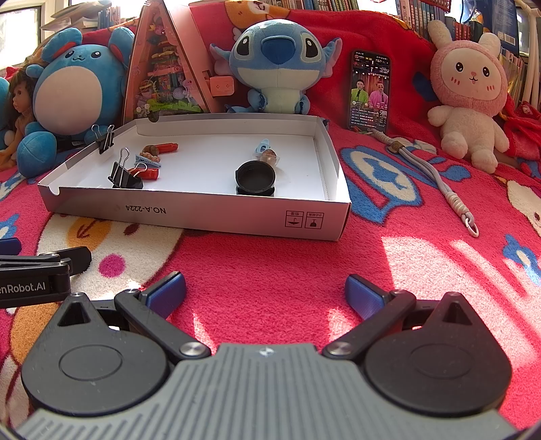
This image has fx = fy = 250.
**If you measured straight from the surface at 341,315 to the surface at 371,218 with a ruler, what would you get?
(A) 0.056 metres (B) 0.103 metres**
B

**Compute the depth of the surface at 203,224 in camera coordinates.
(A) 0.184 metres (B) 0.088 metres (C) 0.265 metres (D) 0.127 metres**
A

**What depth would a depth sensor at the camera report for the surface at 283,114?
(A) 0.572 metres (B) 0.207 metres (C) 0.124 metres (D) 0.344 metres**
D

**From where this photo was taken, how far away is the surface at 373,41?
(A) 0.762 metres (B) 0.360 metres (C) 1.615 metres (D) 0.170 metres**
B

**How much larger is the depth of the surface at 254,46 than that of the surface at 341,315?
(A) 0.267 metres (B) 0.441 metres (C) 0.098 metres (D) 0.162 metres**
D

